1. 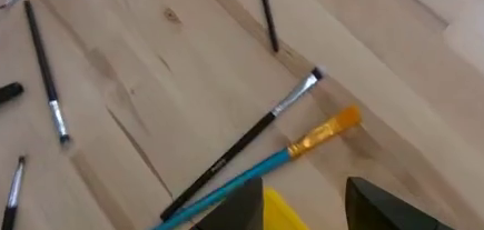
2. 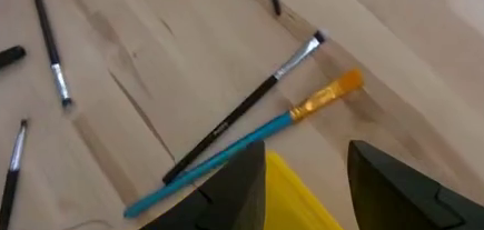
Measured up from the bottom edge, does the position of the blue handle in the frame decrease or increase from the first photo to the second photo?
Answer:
increase
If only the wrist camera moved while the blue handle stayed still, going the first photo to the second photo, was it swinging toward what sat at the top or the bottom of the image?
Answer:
the bottom
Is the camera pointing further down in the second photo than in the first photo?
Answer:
yes
